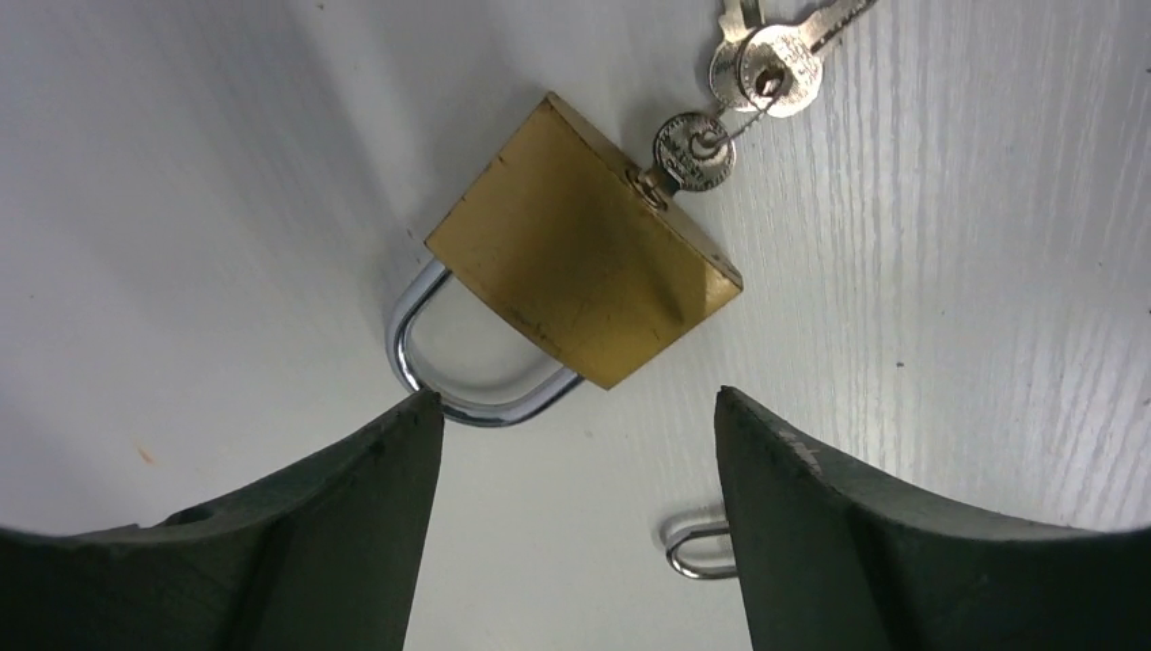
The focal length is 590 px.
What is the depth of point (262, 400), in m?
0.208
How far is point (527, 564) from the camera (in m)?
0.245
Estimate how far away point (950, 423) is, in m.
0.179
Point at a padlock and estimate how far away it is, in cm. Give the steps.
Location: (573, 244)
Opposite edges: (452, 209), (628, 375)
Span in pixels = sqrt((628 - 452)**2 + (375 - 209)**2) = 242 px
Physical span ~ 6.3 cm
Depth = focal length * physical span / span in pixels = 590 * 6.3 / 242 = 15.4 cm
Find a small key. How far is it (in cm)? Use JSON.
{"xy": [785, 50], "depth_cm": 12.8}
